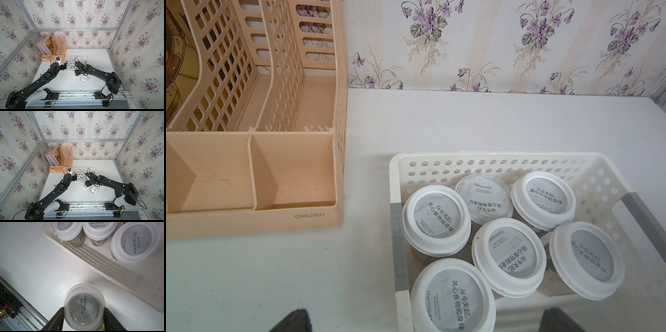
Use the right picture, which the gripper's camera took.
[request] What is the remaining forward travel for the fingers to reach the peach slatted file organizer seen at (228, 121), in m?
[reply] 0.298 meters
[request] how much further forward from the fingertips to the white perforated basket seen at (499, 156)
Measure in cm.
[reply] 23.4 centimeters
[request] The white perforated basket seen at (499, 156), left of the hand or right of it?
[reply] Right
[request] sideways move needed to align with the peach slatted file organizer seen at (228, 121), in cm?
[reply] 28.8 centimeters to the left
